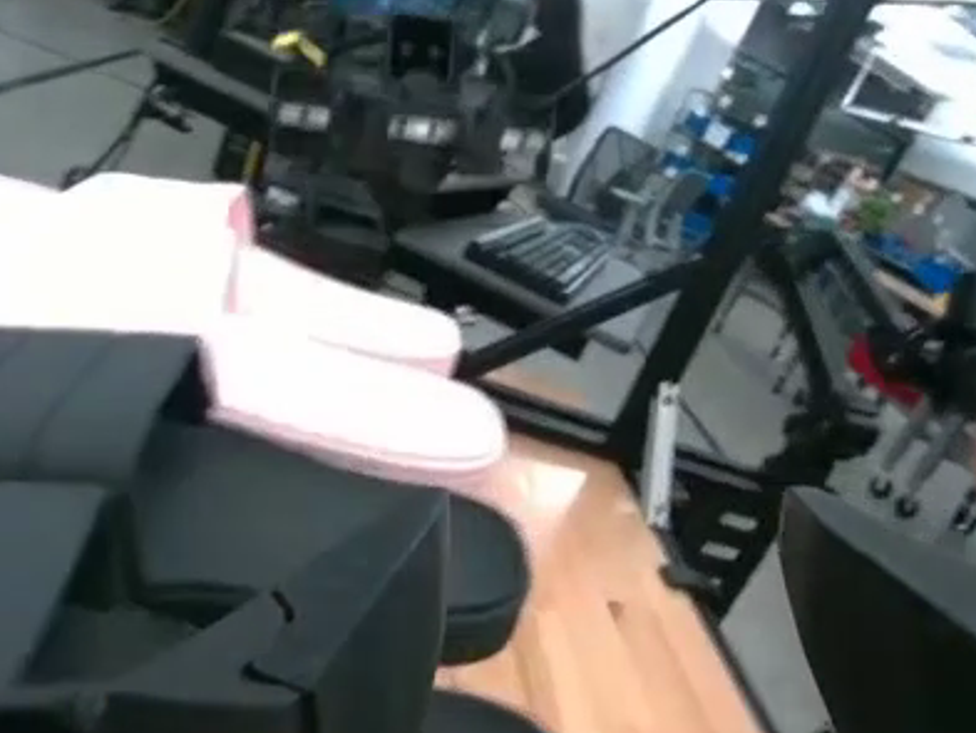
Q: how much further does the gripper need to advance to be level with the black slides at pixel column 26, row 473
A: Roughly 6.4 cm.
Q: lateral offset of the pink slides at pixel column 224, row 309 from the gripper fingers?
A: 13.2 cm left.
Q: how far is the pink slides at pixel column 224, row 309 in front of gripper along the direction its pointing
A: Roughly 19.0 cm.
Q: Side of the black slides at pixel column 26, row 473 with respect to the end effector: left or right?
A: Left.
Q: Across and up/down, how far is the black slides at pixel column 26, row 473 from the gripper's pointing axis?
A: 12.8 cm left and 2.3 cm down.
